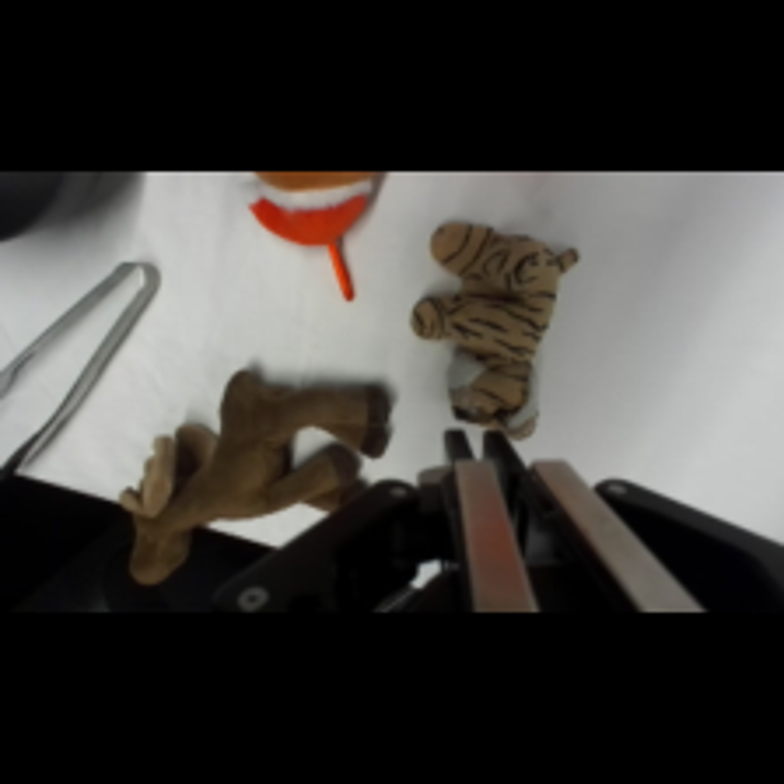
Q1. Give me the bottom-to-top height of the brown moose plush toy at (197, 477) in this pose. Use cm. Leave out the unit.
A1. 5.6

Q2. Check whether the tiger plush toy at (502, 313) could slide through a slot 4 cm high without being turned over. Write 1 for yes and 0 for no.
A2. 0

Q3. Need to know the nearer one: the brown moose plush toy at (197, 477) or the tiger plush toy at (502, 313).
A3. tiger plush toy

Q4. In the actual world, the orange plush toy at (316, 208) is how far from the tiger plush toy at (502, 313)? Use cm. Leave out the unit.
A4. 12.6

